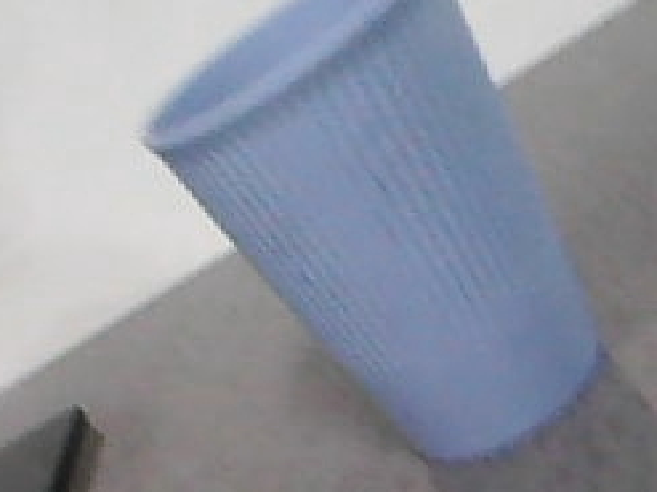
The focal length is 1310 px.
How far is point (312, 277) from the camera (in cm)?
30.4
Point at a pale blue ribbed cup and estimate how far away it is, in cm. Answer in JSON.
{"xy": [341, 139], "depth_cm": 27.9}
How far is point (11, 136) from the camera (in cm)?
57.9
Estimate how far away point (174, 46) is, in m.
0.561
